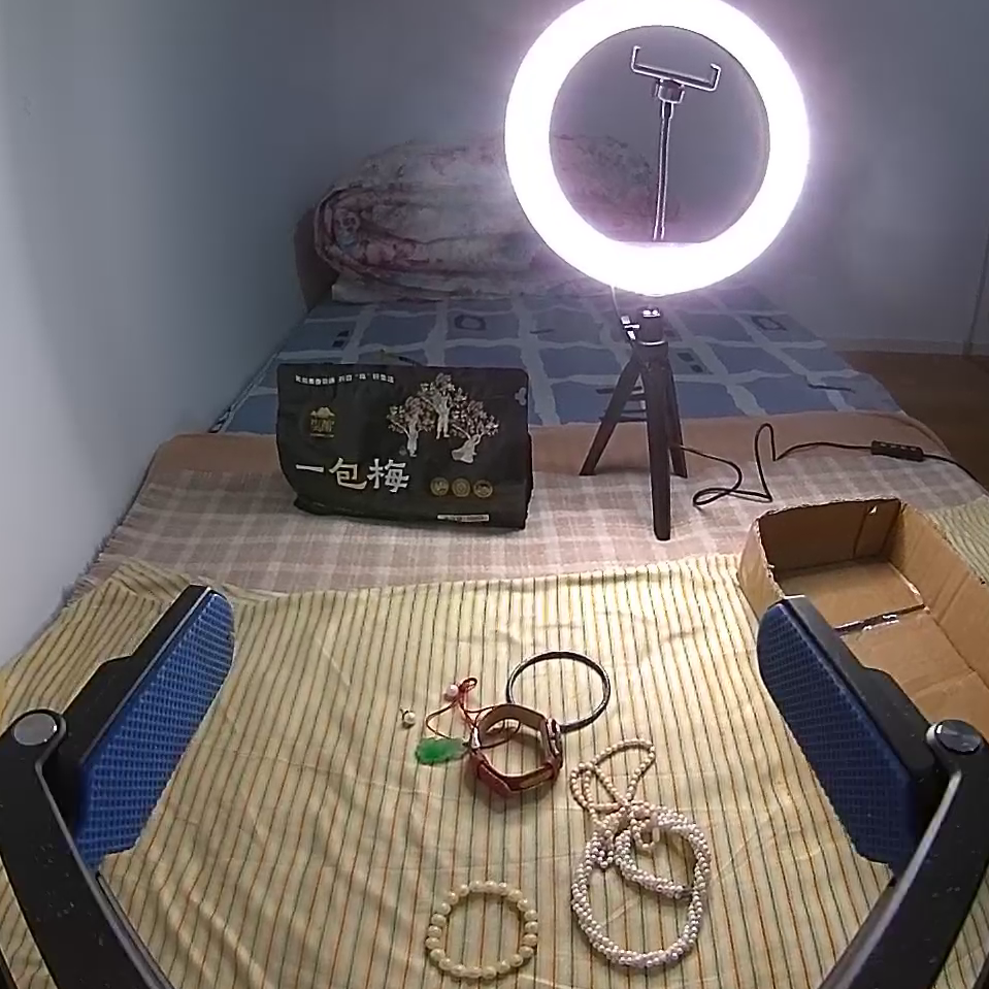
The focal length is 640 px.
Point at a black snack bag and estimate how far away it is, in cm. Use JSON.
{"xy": [374, 441], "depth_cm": 57.4}
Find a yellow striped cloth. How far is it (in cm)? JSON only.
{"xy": [289, 870], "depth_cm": 28.1}
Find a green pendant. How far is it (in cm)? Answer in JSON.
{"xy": [432, 749], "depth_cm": 36.5}
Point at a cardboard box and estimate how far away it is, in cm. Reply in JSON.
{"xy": [879, 572], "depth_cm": 47.4}
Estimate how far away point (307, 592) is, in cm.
48.5
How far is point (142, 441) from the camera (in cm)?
64.1
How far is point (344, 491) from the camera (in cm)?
58.5
